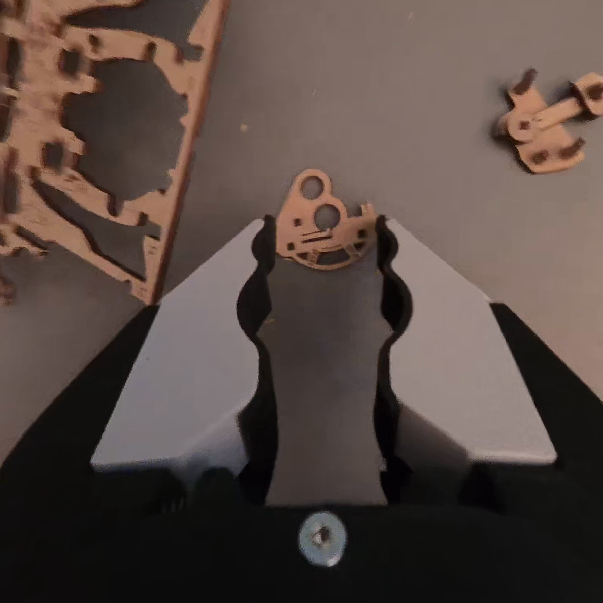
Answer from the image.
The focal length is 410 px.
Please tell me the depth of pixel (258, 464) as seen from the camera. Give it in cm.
Depth: 17.5 cm.

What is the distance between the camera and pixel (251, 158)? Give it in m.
0.170 m, roughly.

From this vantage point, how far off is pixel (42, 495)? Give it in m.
It's roughly 0.065 m from the lens.

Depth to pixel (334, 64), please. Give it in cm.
That's 15.8 cm.

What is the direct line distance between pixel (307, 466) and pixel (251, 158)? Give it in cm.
It's about 12.8 cm.

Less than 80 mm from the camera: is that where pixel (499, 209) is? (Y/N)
N

